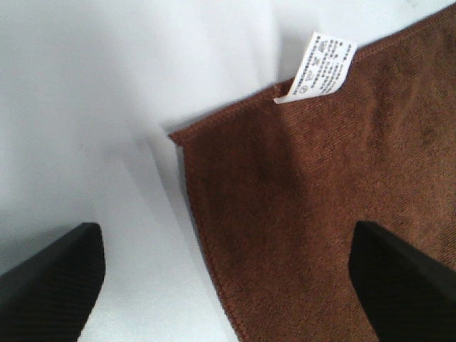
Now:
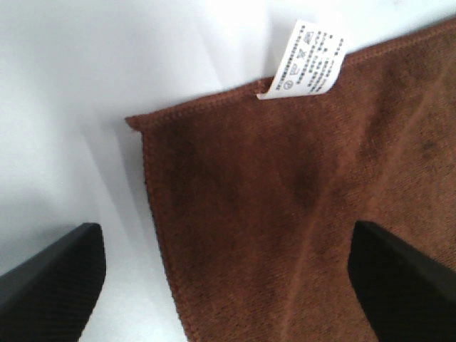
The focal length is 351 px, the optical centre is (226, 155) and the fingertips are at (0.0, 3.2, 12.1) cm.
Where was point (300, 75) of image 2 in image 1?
[314, 80]
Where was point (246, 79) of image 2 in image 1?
[262, 85]
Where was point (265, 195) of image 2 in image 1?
[288, 190]
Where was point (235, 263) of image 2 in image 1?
[268, 256]
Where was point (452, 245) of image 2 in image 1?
[453, 220]
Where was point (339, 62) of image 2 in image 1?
[347, 65]
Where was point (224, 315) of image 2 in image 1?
[263, 305]
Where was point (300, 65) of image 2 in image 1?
[314, 71]
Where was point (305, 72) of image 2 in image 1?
[318, 77]
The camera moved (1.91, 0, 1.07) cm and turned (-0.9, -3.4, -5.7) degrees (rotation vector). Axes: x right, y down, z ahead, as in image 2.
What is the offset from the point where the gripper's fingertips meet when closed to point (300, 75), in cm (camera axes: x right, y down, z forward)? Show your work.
Same point in image 1: (314, 80)
Lens distortion: small
With the camera's turn undone = (314, 80) rotated by (0.9, 3.4, 5.7) degrees = (344, 83)
Shift in x = 344 - 300 = 44 px
Pixels from centre = 344 - 226 = 118 px
Depth = (focal length * move right - pixels from centre * move ahead) / shift = (351 * 1.91 - 118 * 1.07) / 44 = (670.41 - 126.26) / 44 = 544.15 / 44 = 12.4 cm
Right of the camera = (x - centre x) * depth / focal length = (300 - 226) * 12.4 / 351 = 2.6 cm
Down from the camera = (y - centre y) * depth / focal length = (75 - 155) * 12.4 / 351 = -2.8 cm
Offset = (right, down, depth) - fingertips = (2.6, -2.8, 12.4) - (0.0, 3.2, 12.1) = (2.6, -6.0, 0.3) cm
If I closed now, would that point be between the fingertips? no
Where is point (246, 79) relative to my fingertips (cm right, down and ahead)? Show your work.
Same point in image 1: (262, 85)
Lens distortion: small
With the camera's turn undone = (262, 85) rotated by (0.9, 3.4, 5.7) degrees = (290, 84)
Shift in x = 290 - 246 = 44 px
Pixels from centre = 290 - 226 = 64 px
Depth = (focal length * move right - pixels from centre * move ahead) / shift = (351 * 1.91 - 64 * 1.07) / 44 = (670.41 - 68.48) / 44 = 601.93 / 44 = 13.7 cm
Right of the camera = (x - centre x) * depth / focal length = (246 - 226) * 13.7 / 351 = 0.8 cm
Down from the camera = (y - centre y) * depth / focal length = (79 - 155) * 13.7 / 351 = -3.0 cm
Offset = (right, down, depth) - fingertips = (0.8, -3.0, 13.7) - (0.0, 3.2, 12.1) = (0.8, -6.2, 1.6) cm
If I closed now, would that point be between the fingertips? no
